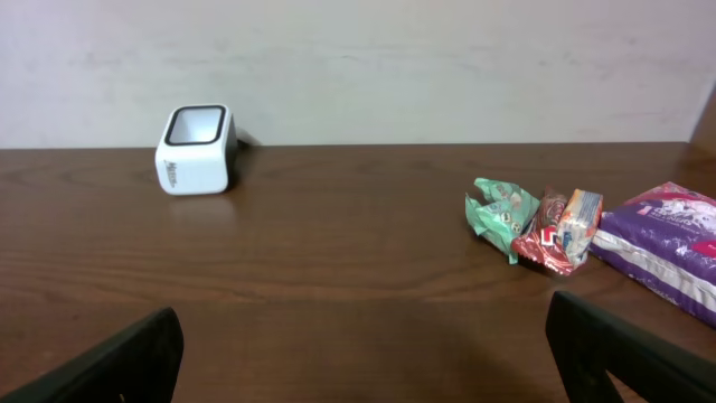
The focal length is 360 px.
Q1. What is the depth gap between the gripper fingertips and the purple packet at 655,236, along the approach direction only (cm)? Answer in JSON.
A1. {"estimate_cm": 19.8}

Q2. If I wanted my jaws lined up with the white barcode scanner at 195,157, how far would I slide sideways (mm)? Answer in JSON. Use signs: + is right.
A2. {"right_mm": -200}

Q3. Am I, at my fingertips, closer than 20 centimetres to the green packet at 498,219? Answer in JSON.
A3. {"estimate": false}

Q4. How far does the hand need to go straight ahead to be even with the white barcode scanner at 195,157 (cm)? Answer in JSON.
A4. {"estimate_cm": 35.6}

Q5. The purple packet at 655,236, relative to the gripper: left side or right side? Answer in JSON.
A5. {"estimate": "right"}

